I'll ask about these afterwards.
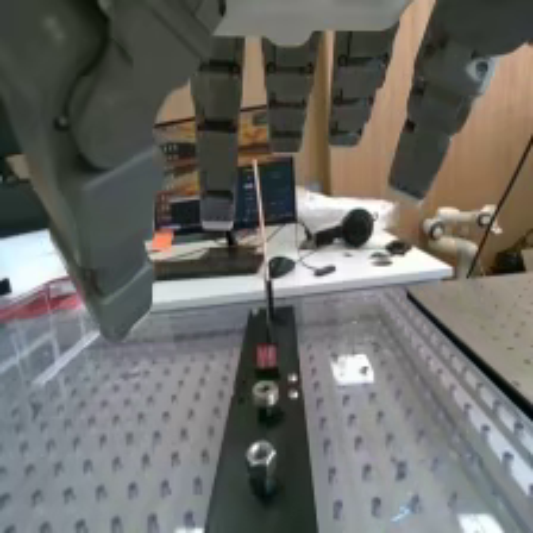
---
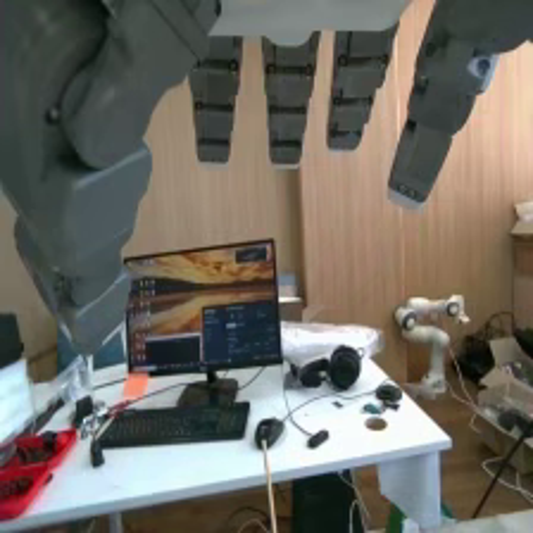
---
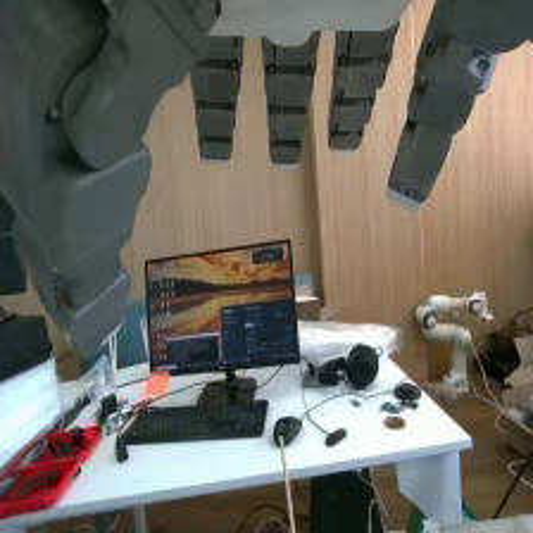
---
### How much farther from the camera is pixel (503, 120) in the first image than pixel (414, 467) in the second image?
191.3 cm

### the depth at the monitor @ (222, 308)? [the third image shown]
approximately 116.0 cm

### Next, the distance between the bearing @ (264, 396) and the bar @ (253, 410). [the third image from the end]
approximately 2.0 cm

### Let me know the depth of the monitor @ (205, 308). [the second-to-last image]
approximately 113.7 cm

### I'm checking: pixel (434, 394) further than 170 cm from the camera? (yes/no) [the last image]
yes

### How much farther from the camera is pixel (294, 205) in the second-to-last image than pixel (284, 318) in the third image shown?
180.3 cm

